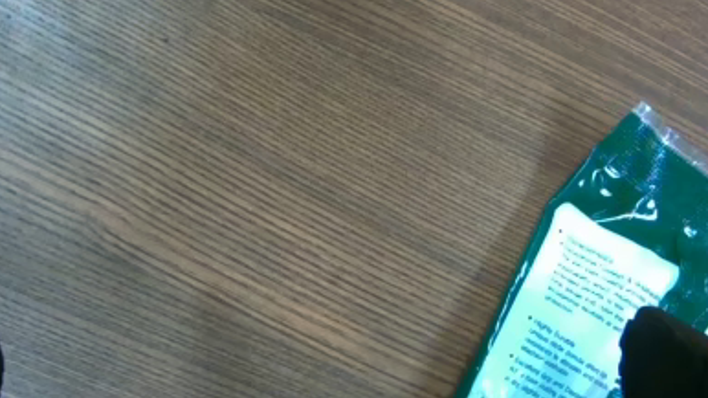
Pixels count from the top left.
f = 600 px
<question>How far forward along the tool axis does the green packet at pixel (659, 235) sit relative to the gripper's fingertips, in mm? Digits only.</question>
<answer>118</answer>
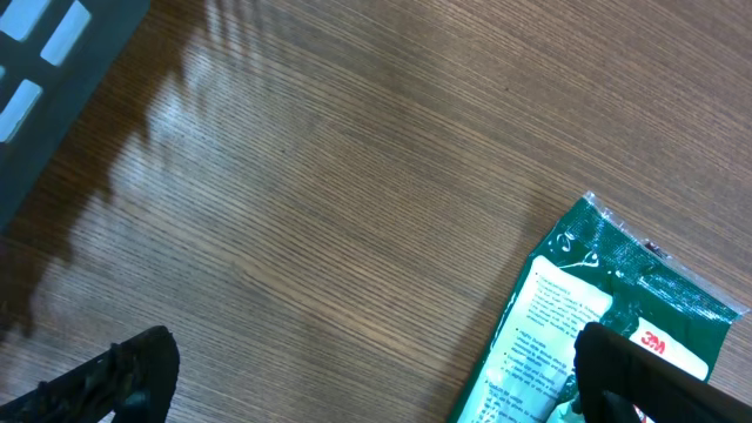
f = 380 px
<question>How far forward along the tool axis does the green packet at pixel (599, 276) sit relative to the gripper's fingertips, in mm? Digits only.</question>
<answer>118</answer>
